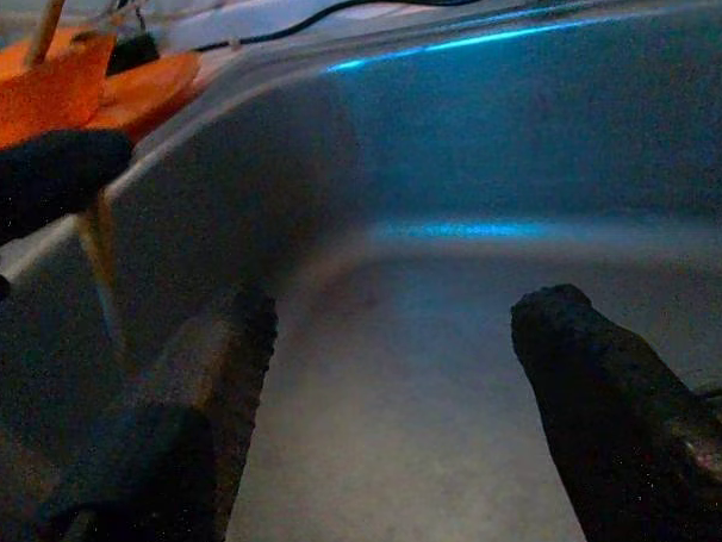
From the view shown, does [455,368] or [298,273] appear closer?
[455,368]

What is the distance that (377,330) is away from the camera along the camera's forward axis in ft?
1.193

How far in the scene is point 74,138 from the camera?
0.564 ft

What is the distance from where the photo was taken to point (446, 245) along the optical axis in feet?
1.332

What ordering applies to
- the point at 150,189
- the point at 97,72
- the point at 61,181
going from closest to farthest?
1. the point at 61,181
2. the point at 150,189
3. the point at 97,72

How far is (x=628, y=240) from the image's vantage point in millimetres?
351

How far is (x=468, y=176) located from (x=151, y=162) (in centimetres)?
23.6

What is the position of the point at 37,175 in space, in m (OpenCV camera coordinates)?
(-0.108, -0.032, 0.159)

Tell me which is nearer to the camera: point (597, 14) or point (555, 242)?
point (597, 14)

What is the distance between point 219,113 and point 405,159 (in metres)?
0.149

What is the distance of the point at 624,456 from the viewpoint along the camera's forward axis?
64mm

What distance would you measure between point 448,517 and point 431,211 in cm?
24.4

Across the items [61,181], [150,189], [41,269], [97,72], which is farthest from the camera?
[97,72]

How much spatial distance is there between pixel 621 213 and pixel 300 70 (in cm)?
26.6

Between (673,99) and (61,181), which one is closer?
(61,181)

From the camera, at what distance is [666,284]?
327mm

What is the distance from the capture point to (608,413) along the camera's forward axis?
0.067m

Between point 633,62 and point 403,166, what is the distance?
17.5 centimetres

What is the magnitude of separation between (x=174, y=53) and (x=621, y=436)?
556 millimetres

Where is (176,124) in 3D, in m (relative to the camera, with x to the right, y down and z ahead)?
(-0.128, -0.102, 0.333)

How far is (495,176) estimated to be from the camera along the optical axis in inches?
14.99

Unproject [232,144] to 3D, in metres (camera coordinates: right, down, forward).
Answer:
(-0.093, -0.092, 0.348)

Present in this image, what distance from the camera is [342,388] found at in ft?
1.084
